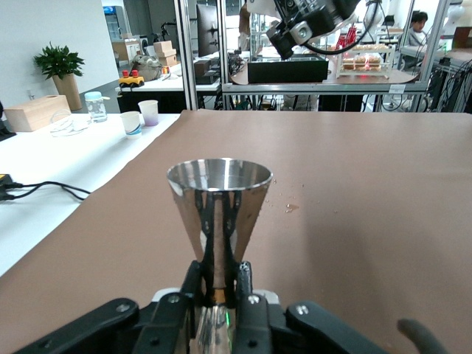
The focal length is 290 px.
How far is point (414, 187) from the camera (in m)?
0.638
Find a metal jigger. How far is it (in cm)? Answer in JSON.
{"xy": [218, 192], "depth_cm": 10.6}
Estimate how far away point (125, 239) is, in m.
0.520
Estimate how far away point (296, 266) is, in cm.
44.6
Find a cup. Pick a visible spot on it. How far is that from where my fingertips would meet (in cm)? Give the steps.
Where the fingertips would meet: at (220, 288), depth ≈ 16.4 cm
Cup: at (148, 107), depth ≈ 111.1 cm
Forward = object depth − fingertip depth = 111.1 − 16.4 = 94.7 cm
Right of the fingertips ≈ -33.9 cm
Down from the fingertips ≈ -34.6 cm
Distance = √(forward² + right² + down²) = √(94.7² + (-33.9)² + (-34.6)²) = 106.4 cm
